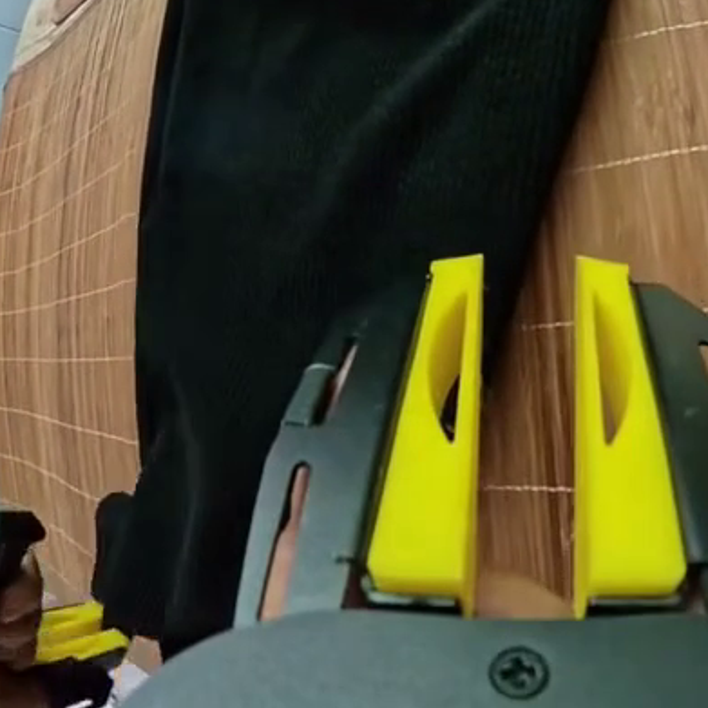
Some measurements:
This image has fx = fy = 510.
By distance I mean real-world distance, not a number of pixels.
Between point column 554, row 176 and point column 594, row 8, the distance is 8.6 centimeters.
Comparing point column 216, row 440 with point column 129, row 230, the object at greater depth is point column 129, row 230.
Point column 594, row 8 has a depth from the camera of 18.2 centimeters.
The photo places point column 526, row 93 at a depth of 20.3 centimeters.
The camera is separated from point column 554, row 176 by 20.7 centimeters.
